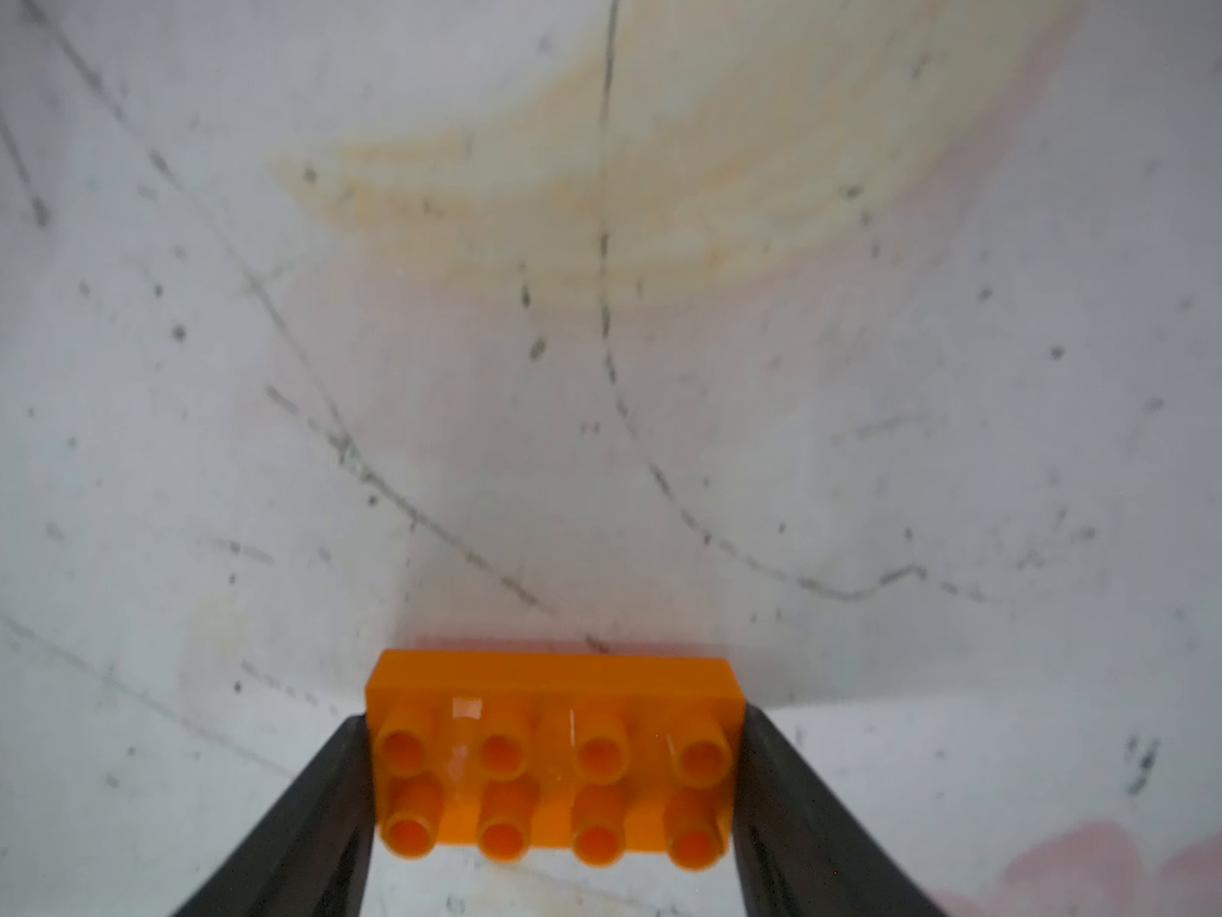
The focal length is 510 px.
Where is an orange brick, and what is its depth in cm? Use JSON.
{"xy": [529, 750], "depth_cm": 8.3}
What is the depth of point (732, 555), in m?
0.10
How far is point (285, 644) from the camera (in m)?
0.10
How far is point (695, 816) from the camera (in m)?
0.09
